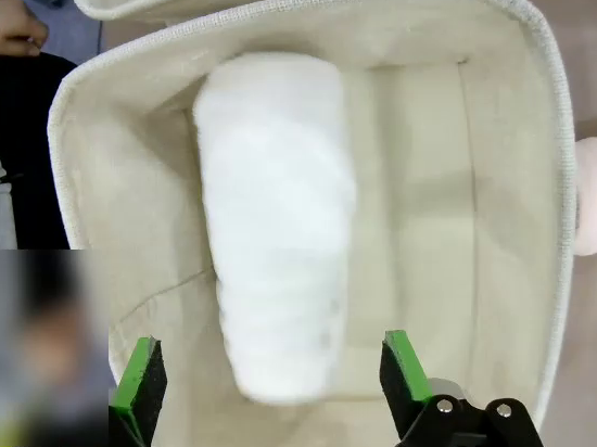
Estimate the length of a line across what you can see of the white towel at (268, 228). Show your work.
Actual size ≈ 8.6 cm
Opposite edges: (208, 237), (352, 217)
Size in pixels = √((352 − 208)² + (237 − 217)²) = 145 px
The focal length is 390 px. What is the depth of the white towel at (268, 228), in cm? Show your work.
Distance = focal length × actual size / size in pixels = 390 × 8.6 / 145 = 23.1 cm
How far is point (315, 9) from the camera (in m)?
0.132
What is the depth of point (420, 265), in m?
0.270
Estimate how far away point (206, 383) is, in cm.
28.5
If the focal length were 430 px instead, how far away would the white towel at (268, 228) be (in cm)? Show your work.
Distance = focal length × actual size / size in pixels = 430 × 8.6 / 145 = 25.5 cm
